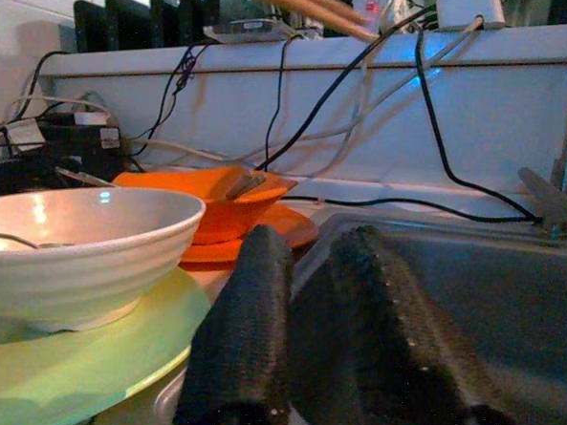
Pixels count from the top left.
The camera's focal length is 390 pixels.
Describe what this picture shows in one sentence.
Dark gripper fingers reach over the edge of a metal sink, with stacked bowls and plates on the left and loose cables running along the wall behind.
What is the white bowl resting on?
The white bowl is resting on a light green plate.
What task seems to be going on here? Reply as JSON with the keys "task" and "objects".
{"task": "handling dishes by a sink", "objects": ["bowls", "plates", "sink"]}
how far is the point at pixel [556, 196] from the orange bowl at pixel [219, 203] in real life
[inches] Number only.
13.4
